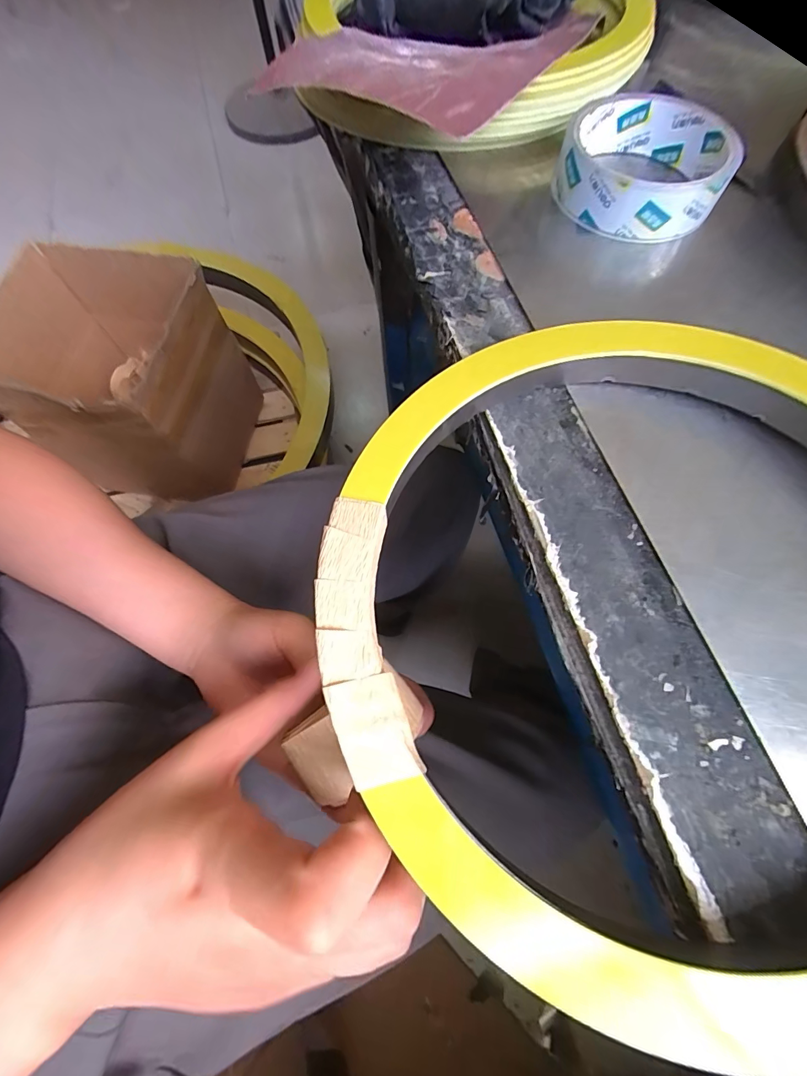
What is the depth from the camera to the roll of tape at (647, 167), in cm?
22.8
